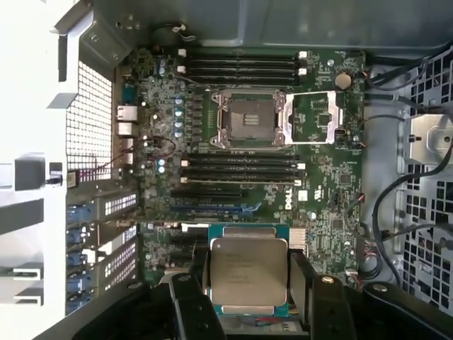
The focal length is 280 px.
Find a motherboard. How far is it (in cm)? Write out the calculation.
Location: (248, 134)
Endpoints: (135, 166), (360, 163)
Size in pixels = √((360 − 135)² + (166 − 163)²) = 225 px
Actual size ≈ 28.9 cm
Distance from the camera = focal length × actual size ÷ size in pixels = 280 × 28.9 ÷ 225 = 36.0 cm
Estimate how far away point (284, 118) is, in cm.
34.9
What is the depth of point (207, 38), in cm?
34.2
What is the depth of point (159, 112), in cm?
35.7
